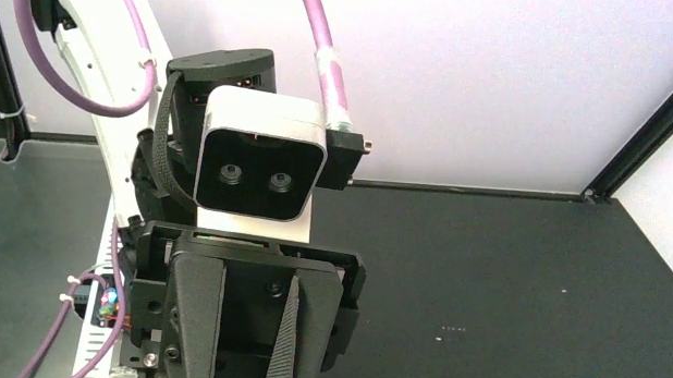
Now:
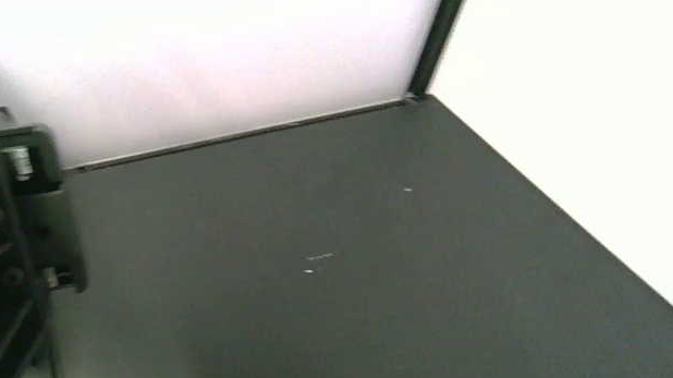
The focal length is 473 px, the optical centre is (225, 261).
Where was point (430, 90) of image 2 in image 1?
[615, 195]
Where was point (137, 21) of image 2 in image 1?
[344, 60]
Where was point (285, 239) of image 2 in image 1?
[422, 300]
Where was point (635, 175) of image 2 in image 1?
out of view
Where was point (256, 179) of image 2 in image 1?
[407, 233]
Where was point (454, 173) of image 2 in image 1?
[621, 289]
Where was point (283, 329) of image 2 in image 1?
out of view
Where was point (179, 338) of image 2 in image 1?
hidden
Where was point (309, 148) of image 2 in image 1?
[468, 219]
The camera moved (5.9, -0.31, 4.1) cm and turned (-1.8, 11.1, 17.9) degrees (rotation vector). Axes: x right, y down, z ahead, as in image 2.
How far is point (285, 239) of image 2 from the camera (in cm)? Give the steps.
In image 1: (422, 300)
Lens distortion: small
Without the rotation = (422, 300) rotated by (1.8, -11.1, -17.9) degrees = (323, 238)
Shift in x = 323 - 285 = 38 px
Pixels from centre = 323 - 225 = 98 px
Depth = (focal length · move right - pixels from centre · move ahead) / shift = (473 · 5.9 - 98 · 4.1) / 38 = (2790.7 - 401.8) / 38 = 2388.9 / 38 = 62.9 cm
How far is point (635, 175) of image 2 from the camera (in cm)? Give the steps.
In image 1: out of view, so can't triangulate
Estimated depth ≈ 58.6 cm
